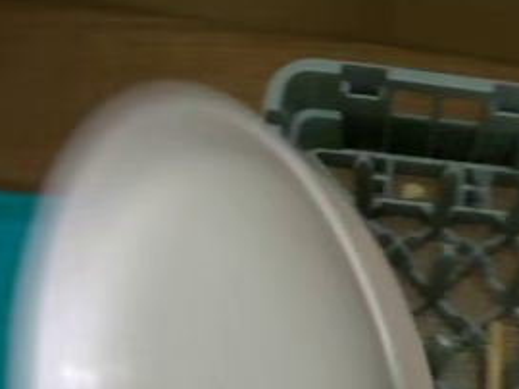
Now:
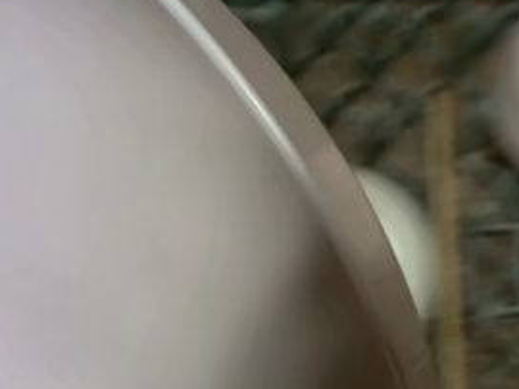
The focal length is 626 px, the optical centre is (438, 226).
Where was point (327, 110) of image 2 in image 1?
hidden
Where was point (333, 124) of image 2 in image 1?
hidden
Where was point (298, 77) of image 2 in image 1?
hidden
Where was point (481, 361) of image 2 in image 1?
out of view
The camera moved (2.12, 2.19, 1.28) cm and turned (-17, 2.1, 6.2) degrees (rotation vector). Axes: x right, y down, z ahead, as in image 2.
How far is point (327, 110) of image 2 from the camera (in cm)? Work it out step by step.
Match in image 1: hidden, so can't triangulate
Estimated depth ≈ 39.5 cm
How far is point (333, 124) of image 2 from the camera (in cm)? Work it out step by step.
Match in image 1: hidden, so can't triangulate
Estimated depth ≈ 39.6 cm
